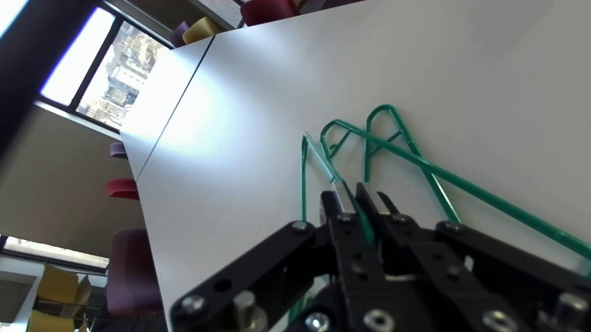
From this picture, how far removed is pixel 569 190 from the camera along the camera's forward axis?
0.247m

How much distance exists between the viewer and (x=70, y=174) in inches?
118.55

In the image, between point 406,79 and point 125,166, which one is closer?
point 406,79

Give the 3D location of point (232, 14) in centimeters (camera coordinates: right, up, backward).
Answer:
(-61.2, 158.9, -331.9)

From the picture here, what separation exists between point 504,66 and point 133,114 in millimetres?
2515

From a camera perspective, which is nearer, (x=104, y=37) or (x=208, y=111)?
(x=208, y=111)

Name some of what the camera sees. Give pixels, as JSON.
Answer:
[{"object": "thin green plastic hanger", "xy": [319, 153]}]

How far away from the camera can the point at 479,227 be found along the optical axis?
0.284 m

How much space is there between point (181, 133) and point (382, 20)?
86.1 centimetres

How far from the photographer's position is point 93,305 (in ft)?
10.271

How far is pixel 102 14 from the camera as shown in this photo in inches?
122.66

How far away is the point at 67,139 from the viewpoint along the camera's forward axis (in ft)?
9.625

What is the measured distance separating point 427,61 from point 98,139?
333.0cm

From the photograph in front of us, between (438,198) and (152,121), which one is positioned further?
(152,121)

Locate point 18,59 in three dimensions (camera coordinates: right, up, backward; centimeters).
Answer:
(-239.2, 93.2, -277.9)

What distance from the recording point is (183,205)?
2.817ft

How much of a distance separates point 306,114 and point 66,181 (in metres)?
3.255

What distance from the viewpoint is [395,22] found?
505 millimetres
